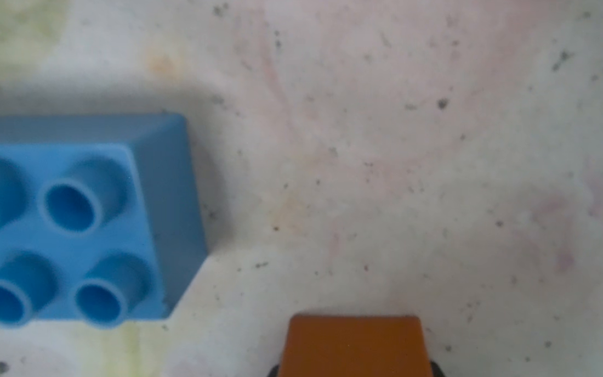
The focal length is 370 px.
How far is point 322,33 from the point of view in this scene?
0.221 feet

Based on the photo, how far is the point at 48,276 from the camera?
0.231ft

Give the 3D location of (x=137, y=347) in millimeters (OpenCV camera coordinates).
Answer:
(-41, 38, 102)

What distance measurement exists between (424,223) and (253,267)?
40mm

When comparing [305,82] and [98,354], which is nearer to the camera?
[305,82]

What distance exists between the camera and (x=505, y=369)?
91 mm

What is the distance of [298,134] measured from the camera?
0.075 m

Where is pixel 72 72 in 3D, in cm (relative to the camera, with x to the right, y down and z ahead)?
(-4.3, -2.1, 7.7)

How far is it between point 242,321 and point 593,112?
0.293ft

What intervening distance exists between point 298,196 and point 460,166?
1.37 inches

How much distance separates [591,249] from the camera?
7.5cm

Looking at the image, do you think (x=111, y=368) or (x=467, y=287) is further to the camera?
(x=111, y=368)

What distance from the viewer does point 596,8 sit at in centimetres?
5.9

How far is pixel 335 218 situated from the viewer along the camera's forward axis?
8.1 cm

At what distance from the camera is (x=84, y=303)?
6.7 cm

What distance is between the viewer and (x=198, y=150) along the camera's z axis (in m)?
0.079

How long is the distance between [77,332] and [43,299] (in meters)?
0.038

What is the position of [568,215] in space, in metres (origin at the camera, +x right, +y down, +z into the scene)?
(0.058, 0.006, 0.073)

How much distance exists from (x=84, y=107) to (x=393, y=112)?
62 millimetres

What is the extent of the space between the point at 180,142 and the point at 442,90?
0.051 meters

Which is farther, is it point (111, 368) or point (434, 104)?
point (111, 368)
